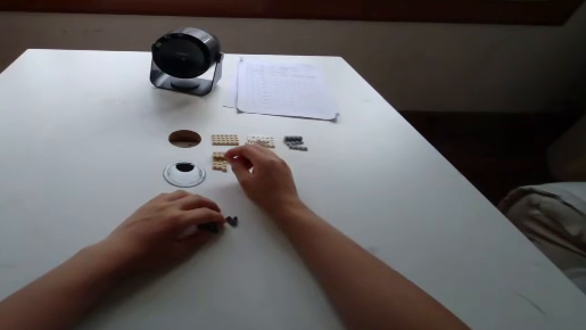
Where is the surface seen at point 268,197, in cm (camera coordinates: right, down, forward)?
(-3.4, 5.4, 51.6)

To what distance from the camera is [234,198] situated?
570 mm

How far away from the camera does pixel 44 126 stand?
1.890 ft

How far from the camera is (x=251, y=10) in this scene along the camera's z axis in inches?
57.25

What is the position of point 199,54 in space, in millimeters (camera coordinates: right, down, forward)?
(-173, -283, 662)

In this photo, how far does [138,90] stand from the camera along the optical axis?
730 millimetres

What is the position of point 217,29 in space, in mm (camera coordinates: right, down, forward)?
(-323, -841, 1567)

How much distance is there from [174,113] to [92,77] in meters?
0.266

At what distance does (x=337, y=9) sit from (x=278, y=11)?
0.863ft

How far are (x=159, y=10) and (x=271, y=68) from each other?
802mm

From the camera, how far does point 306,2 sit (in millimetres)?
1439

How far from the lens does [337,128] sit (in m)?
0.767

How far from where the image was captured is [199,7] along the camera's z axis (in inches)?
52.75

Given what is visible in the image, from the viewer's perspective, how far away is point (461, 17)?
174.3cm

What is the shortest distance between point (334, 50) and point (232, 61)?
3.972 ft

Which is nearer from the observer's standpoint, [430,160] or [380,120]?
[430,160]

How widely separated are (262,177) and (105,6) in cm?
127.8

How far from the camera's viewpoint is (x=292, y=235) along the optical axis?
513mm

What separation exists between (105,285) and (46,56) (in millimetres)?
796
